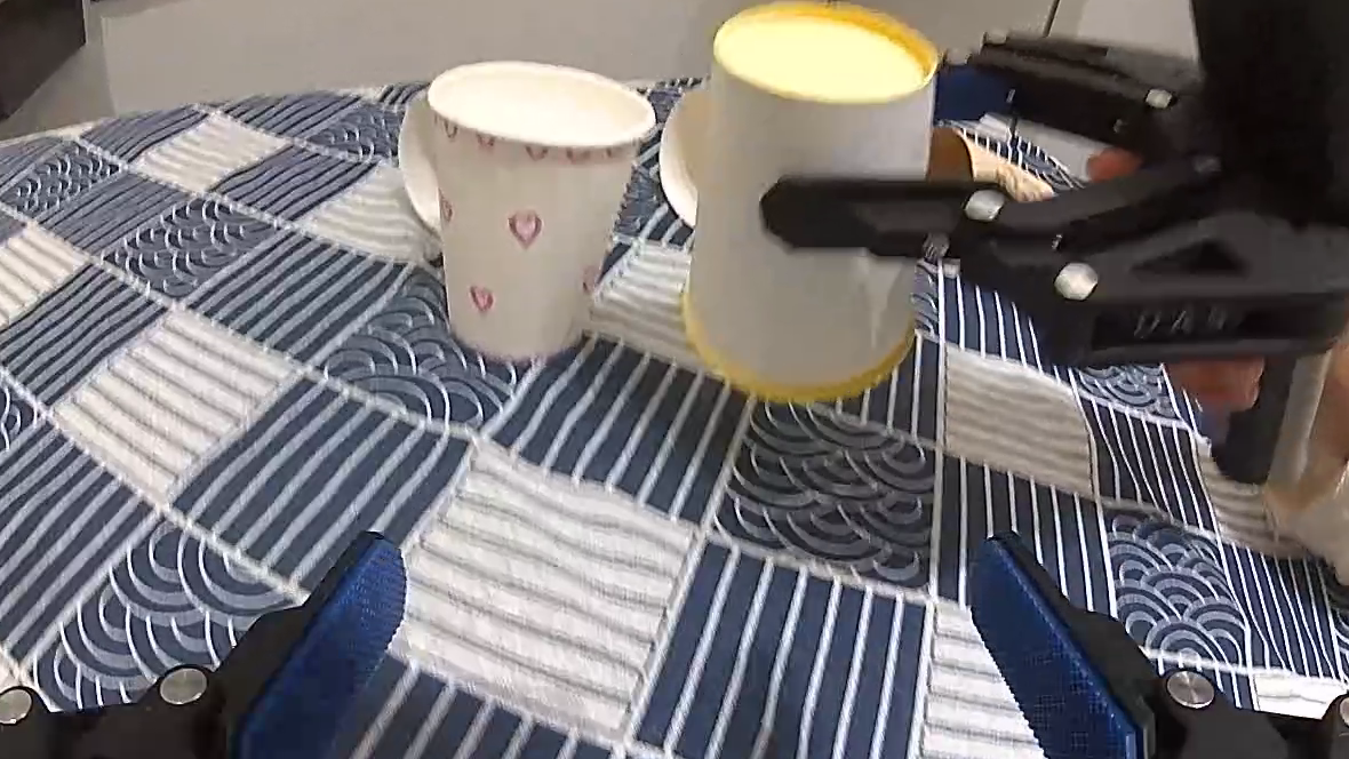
- how long the white heart-printed paper cup in real life
A rough figure will do. Use a full sentence.
- Lengthwise, the white heart-printed paper cup comes in at around 4 inches.
- Would you say the white heart-printed paper cup is wider than 1.3 inches?
- yes
- From where this photo was taken, how far away is the white heart-printed paper cup? A rough figure will do. Use a full sentence.
- Relative to the camera, the white heart-printed paper cup sits at a depth of 7 inches.
